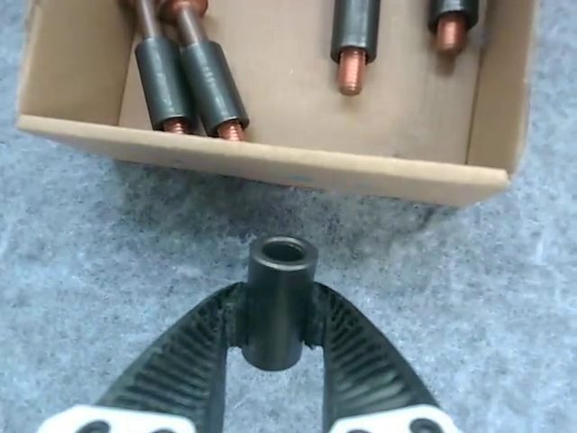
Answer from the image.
Q: how far is it the cardboard box at 270,166 to point 283,48
A: Close to 7.1 centimetres.
Q: Find the distance between the black sleeve at 282,266 and the camera.
A: I'd estimate 10.6 centimetres.
Q: How far does point 32,147 lie from the point of view of this shot?
A: The camera is 19.0 centimetres from point 32,147.
Q: Estimate how far from the lens the cardboard box at 270,166 is.
A: About 13.0 centimetres from the camera.
Q: Is it the case that point 490,61 is closer to the camera than point 283,48? (Y/N)
A: Y.
